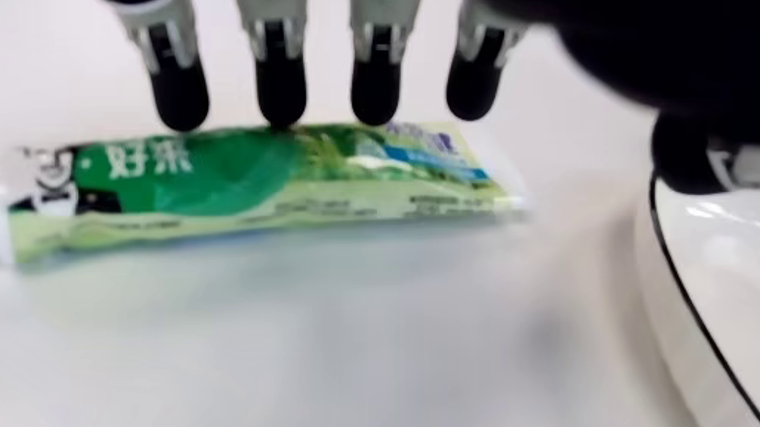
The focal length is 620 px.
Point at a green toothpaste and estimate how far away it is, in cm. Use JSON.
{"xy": [85, 197], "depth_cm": 14.3}
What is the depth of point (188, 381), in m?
0.143
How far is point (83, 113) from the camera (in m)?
0.205
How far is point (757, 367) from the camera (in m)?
0.187
